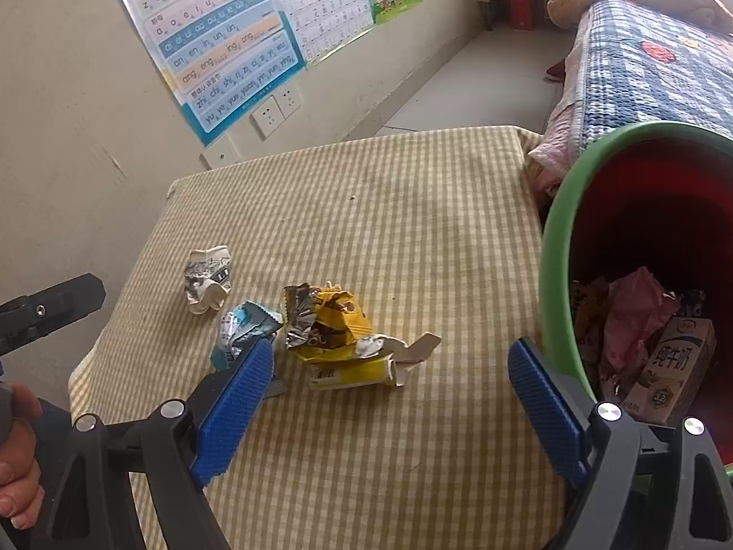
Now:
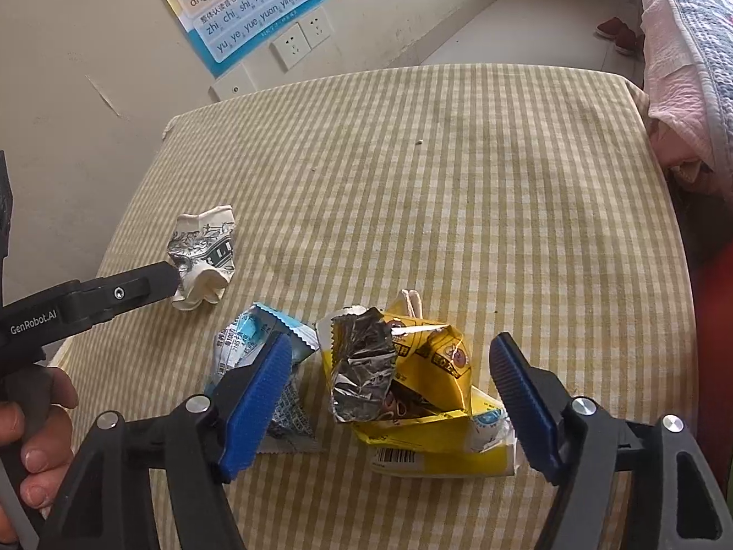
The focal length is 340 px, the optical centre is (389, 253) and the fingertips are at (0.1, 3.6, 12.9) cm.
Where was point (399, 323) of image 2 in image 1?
[318, 289]
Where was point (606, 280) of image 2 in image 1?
[471, 273]
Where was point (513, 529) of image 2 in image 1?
[411, 441]
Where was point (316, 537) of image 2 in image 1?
[281, 457]
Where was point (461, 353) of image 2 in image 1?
[351, 304]
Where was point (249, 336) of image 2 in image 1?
[241, 320]
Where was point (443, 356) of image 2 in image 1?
[340, 305]
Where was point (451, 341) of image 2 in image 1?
[346, 299]
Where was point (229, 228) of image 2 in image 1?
[226, 261]
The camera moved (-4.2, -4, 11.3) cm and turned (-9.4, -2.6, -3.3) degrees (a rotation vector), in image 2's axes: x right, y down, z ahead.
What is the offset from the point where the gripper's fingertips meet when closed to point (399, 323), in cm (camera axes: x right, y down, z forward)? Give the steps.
Same point in image 1: (318, 289)
Lens distortion: small
Corrected for the turn = (318, 289) rotated by (9.4, 2.6, 3.3) degrees = (334, 229)
Disparity in y = 229 - 323 = -94 px
Pixels from centre = 229 - 253 = -24 px
Depth = (focal length * move down - pixels from centre * move ahead) / disparity = (340 * (-4) - (-24) * 11.3) / (-94) = (-1360 - (-271.2)) / (-94) = -1088.8 / (-94) = 11.6 cm
Right of the camera = (x - centre x) * depth / focal length = (399 - 389) * 11.6 / 340 = 0.3 cm
Down from the camera = (y - centre y) * depth / focal length = (323 - 253) * 11.6 / 340 = 2.4 cm
From the fingertips = (right, down, depth) - fingertips = (0.3, 2.4, 11.6) - (0.1, 3.6, 12.9) = (0.2, -1.2, -1.3) cm
Between the fingers? maybe
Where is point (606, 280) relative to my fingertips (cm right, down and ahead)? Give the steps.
Same point in image 1: (471, 273)
Lens distortion: too large to triangulate
Depth by eye: about 16.5 cm
Right of the camera: about 12.4 cm
Down from the camera: about 1.6 cm
From the fingertips = (right, down, depth) - fingertips = (12.4, 1.6, 16.5) - (0.1, 3.6, 12.9) = (12.3, -2.0, 3.6) cm
Between the fingers? no
